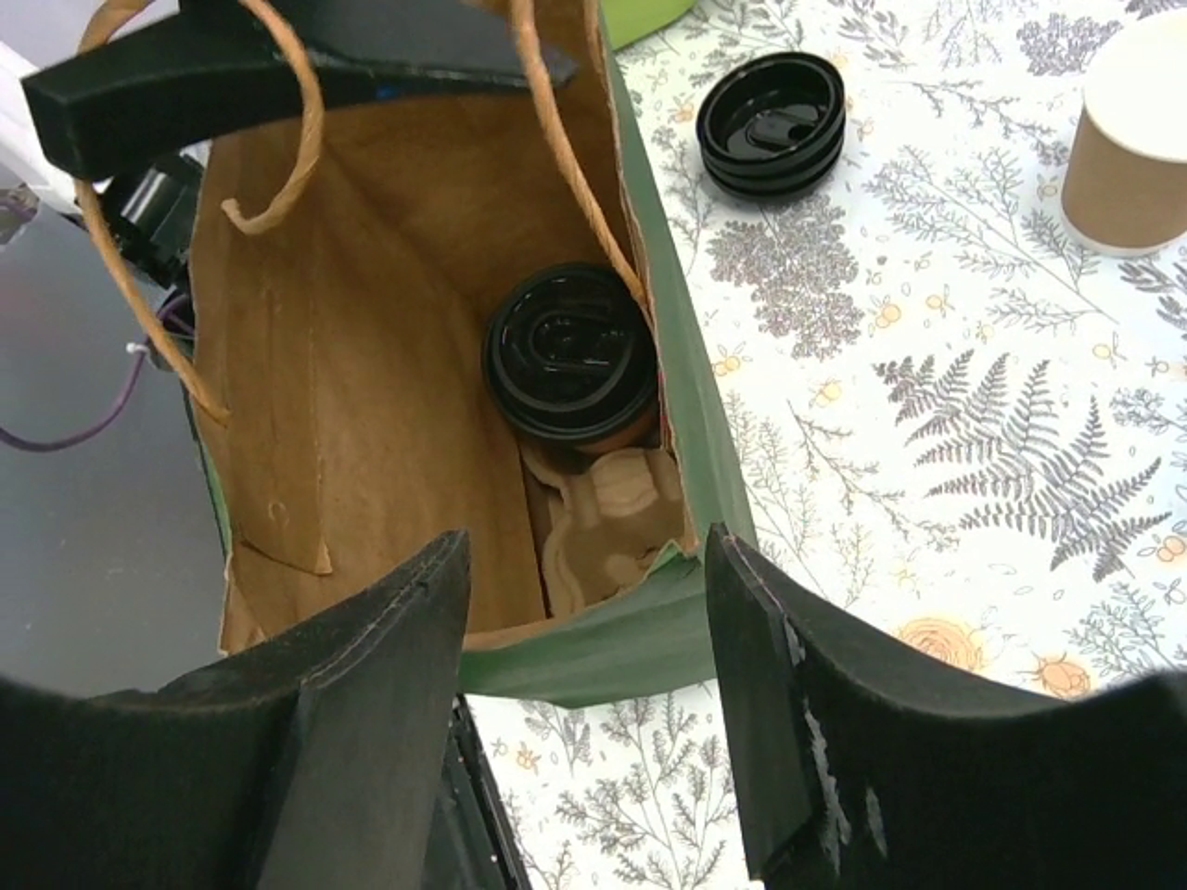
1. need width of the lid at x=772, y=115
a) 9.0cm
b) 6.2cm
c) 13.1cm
a
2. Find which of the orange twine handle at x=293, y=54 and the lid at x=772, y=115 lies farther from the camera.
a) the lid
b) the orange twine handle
a
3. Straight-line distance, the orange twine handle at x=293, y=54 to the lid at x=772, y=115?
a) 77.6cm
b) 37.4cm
b
